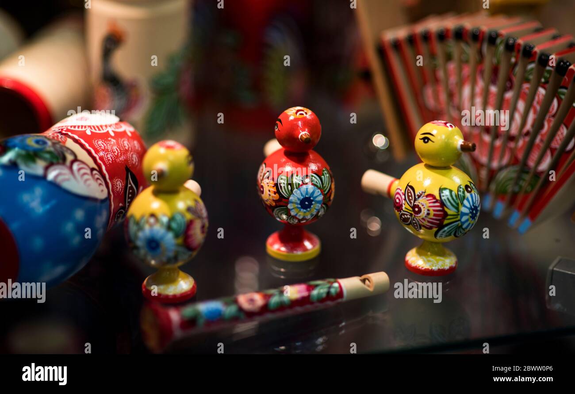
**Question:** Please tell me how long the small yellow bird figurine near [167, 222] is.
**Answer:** 9.0 cm.

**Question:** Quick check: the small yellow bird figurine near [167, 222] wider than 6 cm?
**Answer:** No.

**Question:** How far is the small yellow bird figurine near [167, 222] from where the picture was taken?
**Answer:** 58.1 cm.

